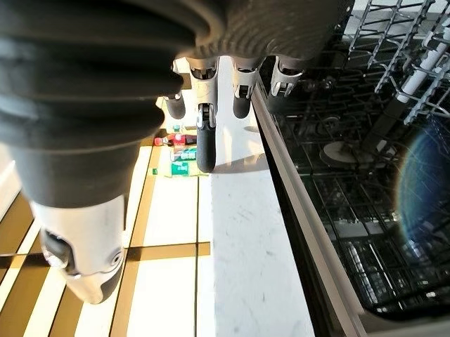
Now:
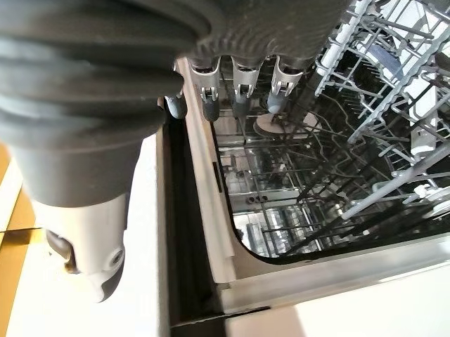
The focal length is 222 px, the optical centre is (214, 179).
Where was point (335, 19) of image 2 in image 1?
on the gripper
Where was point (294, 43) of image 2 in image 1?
on the gripper
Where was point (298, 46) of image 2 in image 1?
on the gripper
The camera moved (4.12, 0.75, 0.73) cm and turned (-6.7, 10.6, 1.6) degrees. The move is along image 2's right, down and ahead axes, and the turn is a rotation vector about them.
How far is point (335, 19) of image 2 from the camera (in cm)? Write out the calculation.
In image 1: it moves with the camera, so can't triangulate
Depth by eye ≈ 7.3 cm
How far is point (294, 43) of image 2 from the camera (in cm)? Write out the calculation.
In image 1: it moves with the camera, so can't triangulate
Depth by eye ≈ 7.7 cm
